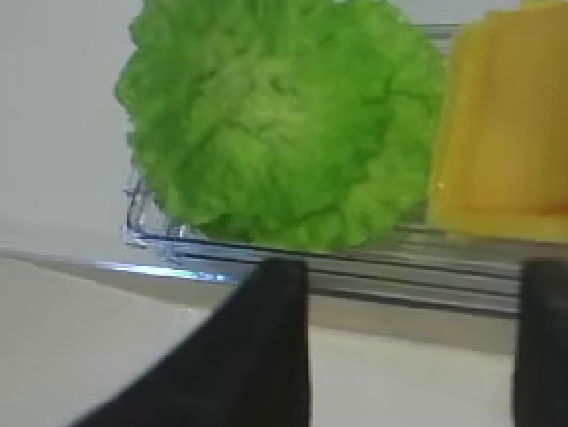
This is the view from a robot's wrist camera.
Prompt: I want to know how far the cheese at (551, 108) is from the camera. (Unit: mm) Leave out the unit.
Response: 321

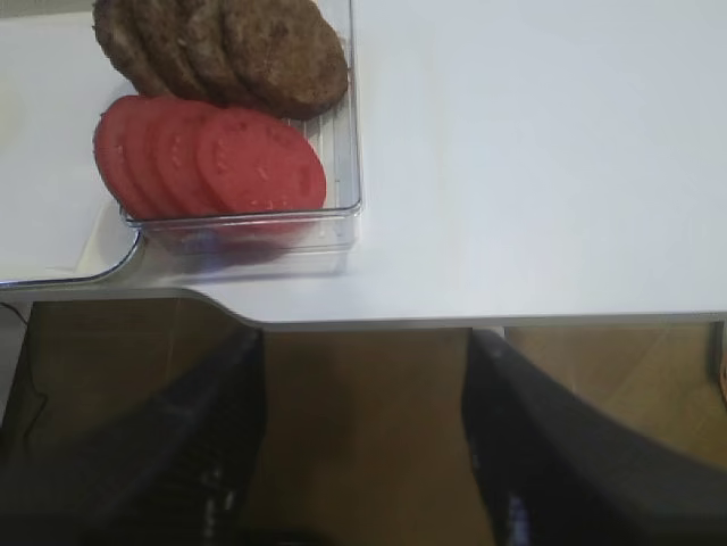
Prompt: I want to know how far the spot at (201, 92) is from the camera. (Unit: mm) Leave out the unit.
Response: 344

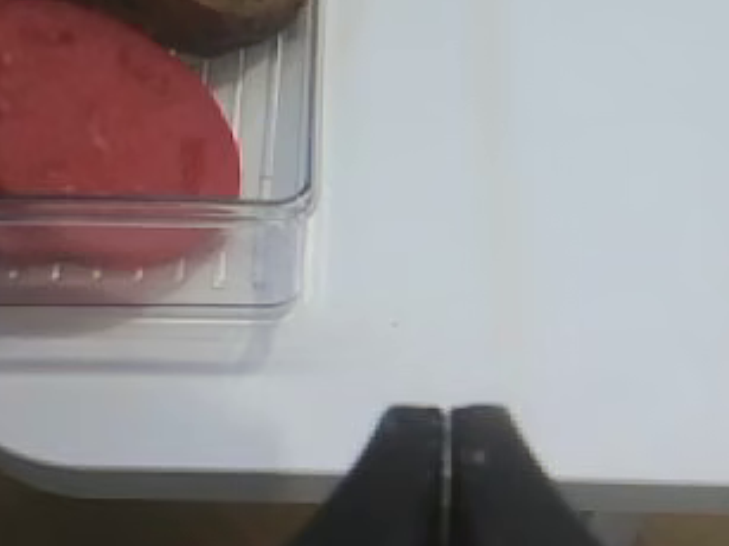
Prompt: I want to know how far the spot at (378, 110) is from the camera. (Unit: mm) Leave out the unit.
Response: 370

